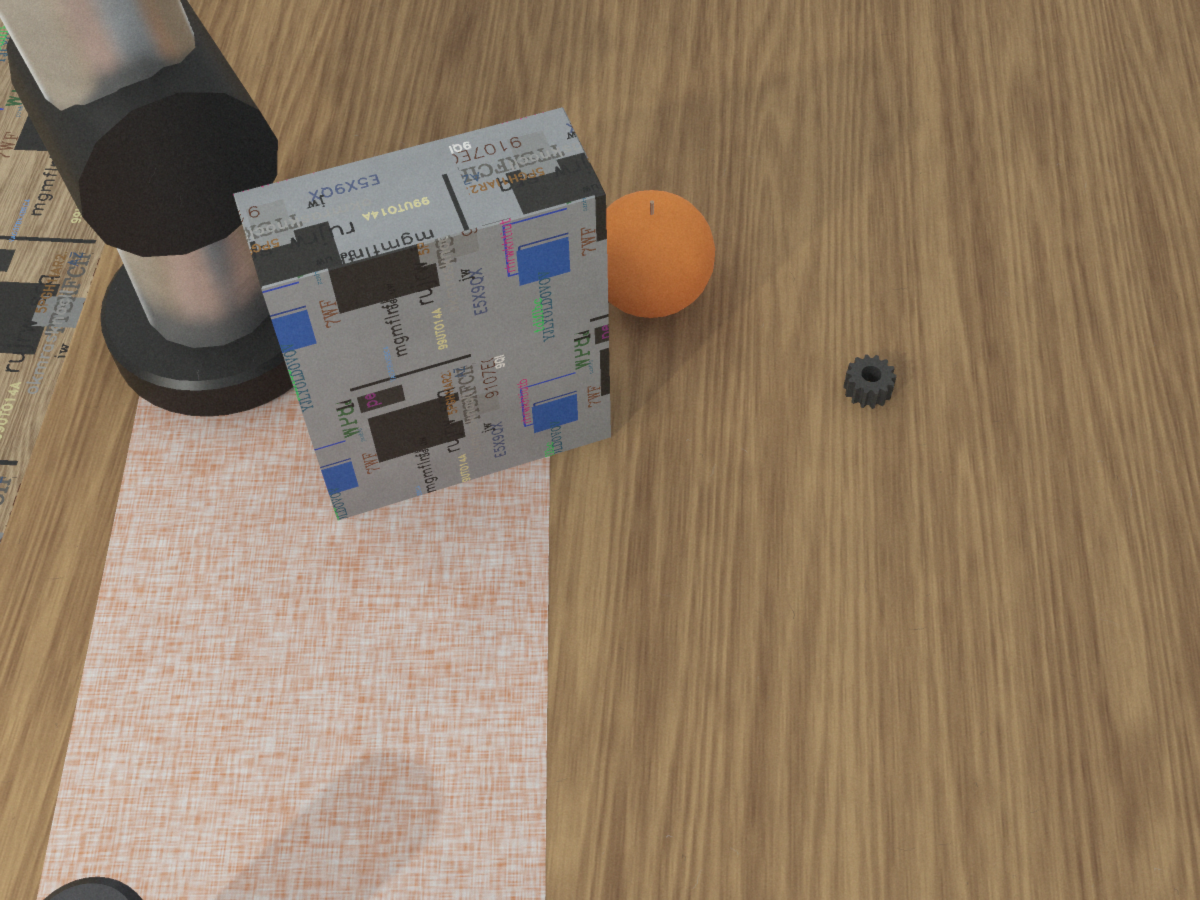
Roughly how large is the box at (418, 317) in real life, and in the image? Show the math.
Real size ≈ 16.8 cm
Opposite edges: (284, 357), (606, 262)
Size in pixels = √((606 - 284)² + (357 - 262)²) = 336 px
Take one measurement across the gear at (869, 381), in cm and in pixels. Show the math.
Real size ≈ 3.4 cm
Opposite edges: (863, 407), (876, 355)
Size in pixels = √((876 - 863)² + (407 - 355)²) = 54 px
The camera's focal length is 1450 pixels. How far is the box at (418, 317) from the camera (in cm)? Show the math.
Depth = focal length · real size / size in pixels = 1450 · 16.8 / 336 = 72.5 cm
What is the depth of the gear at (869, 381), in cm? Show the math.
Depth = focal length · real size / size in pixels = 1450 · 3.4 / 54 = 91.3 cm
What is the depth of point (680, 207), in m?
0.882
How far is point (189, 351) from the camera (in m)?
0.870
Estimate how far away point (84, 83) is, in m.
0.696
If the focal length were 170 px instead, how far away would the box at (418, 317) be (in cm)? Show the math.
Depth = focal length · real size / size in pixels = 170 · 16.8 / 336 = 8.5 cm
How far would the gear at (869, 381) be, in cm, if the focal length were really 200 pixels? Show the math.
Depth = focal length · real size / size in pixels = 200 · 3.4 / 54 = 12.6 cm
